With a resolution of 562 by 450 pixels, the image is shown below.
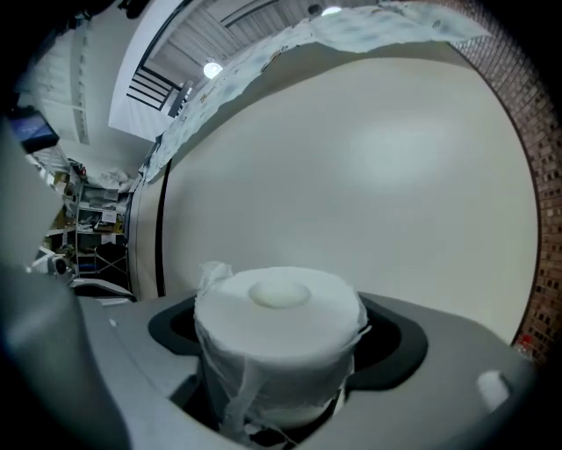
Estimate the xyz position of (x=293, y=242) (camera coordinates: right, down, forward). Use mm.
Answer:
(11, 16, 129)

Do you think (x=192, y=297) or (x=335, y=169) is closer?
(x=192, y=297)

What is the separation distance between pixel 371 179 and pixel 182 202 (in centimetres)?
38.9

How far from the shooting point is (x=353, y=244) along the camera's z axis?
10.0 centimetres

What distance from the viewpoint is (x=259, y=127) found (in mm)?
166

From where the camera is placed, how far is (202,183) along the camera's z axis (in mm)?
237

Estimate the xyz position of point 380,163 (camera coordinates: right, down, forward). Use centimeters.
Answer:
(8.2, -5.2, 9.0)

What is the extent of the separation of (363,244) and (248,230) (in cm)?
12.6

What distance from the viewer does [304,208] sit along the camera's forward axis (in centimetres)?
12.5

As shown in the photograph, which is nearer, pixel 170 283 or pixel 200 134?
pixel 200 134

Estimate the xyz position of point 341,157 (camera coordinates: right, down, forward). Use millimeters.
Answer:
(54, -62, 108)

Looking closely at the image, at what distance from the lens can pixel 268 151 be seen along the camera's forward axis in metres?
0.153

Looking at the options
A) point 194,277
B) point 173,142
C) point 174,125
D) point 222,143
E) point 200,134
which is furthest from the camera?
point 174,125

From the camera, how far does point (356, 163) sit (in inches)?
3.98

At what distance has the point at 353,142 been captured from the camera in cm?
10.2

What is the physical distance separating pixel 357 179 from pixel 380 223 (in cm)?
4.1

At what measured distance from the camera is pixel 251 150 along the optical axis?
0.169 m

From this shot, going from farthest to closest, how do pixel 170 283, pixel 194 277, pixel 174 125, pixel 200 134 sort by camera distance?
pixel 174 125
pixel 170 283
pixel 200 134
pixel 194 277

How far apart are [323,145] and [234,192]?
0.425 ft

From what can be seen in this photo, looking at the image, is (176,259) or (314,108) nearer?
(314,108)

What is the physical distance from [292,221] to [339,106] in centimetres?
13.7

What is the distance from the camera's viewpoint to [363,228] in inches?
3.81

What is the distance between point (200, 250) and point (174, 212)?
0.211 metres
